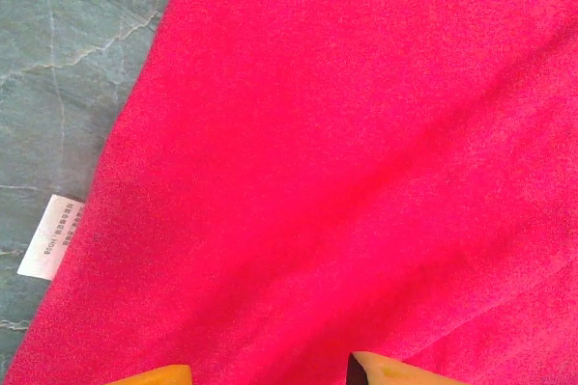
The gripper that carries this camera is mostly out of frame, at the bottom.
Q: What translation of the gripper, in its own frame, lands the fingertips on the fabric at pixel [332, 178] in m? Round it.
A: right by 0.02 / up by 0.03 / forward by 0.07
